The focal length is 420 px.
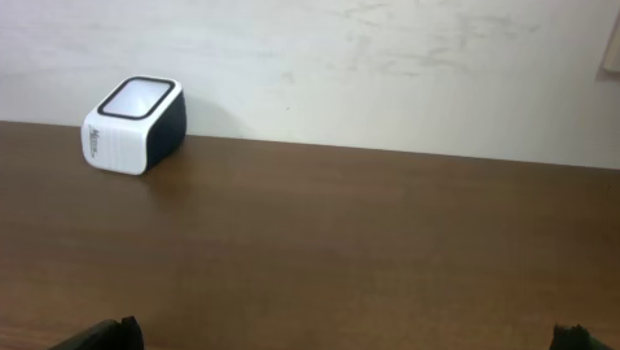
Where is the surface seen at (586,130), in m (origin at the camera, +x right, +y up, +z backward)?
(0.398, 0.064, -0.582)

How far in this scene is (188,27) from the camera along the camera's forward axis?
58.1 cm

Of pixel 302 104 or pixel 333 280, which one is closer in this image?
pixel 333 280

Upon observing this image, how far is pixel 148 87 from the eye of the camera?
1.847ft

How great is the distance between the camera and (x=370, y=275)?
1.226 ft

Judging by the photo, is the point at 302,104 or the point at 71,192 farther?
the point at 302,104

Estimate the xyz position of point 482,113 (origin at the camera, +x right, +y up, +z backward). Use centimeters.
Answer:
(24.5, 8.7, -58.9)

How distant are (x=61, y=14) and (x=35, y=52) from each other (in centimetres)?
7.3

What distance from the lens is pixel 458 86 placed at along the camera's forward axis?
57.5cm

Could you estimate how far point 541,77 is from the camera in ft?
1.826

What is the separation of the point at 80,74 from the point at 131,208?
281 millimetres

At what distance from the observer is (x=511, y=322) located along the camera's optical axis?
0.326 meters

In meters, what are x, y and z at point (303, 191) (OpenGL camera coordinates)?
(-0.007, -0.020, -0.509)

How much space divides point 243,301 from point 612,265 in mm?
361

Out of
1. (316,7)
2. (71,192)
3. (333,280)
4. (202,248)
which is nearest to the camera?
(333,280)

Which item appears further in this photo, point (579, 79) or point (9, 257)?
point (579, 79)

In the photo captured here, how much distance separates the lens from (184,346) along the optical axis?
0.980 ft

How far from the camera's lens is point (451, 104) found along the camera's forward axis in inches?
23.15

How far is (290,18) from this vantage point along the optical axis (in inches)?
22.09

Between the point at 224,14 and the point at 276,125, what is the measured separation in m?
0.163

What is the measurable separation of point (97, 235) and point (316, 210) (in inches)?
8.71

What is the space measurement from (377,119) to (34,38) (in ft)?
1.621

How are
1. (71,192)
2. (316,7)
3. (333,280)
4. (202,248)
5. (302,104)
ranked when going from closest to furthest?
(333,280) < (202,248) < (71,192) < (316,7) < (302,104)
